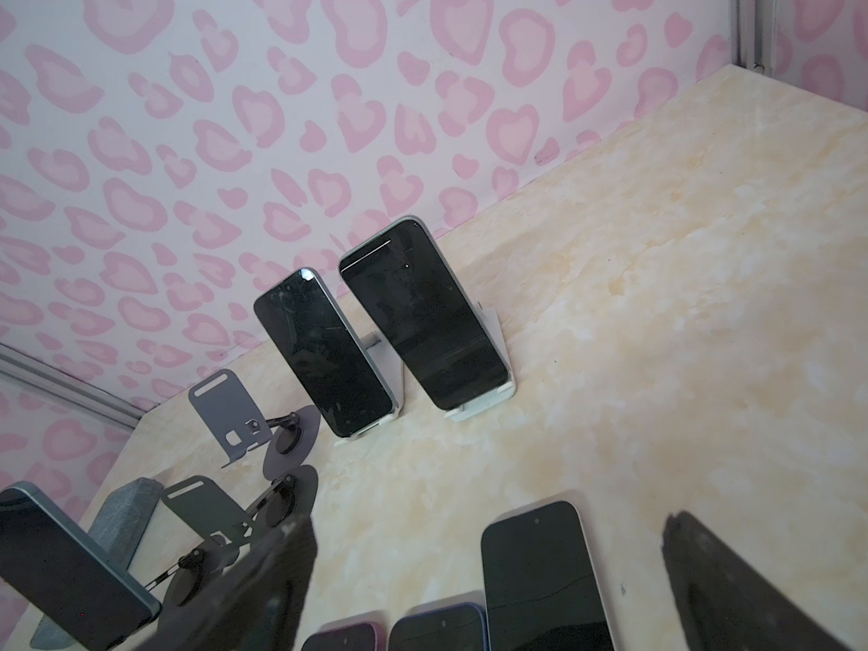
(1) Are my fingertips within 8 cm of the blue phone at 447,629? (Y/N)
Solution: N
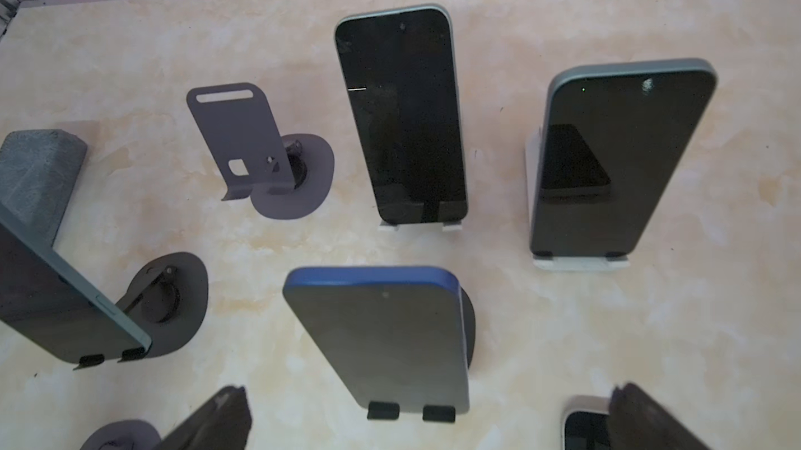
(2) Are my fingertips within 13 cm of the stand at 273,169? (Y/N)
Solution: N
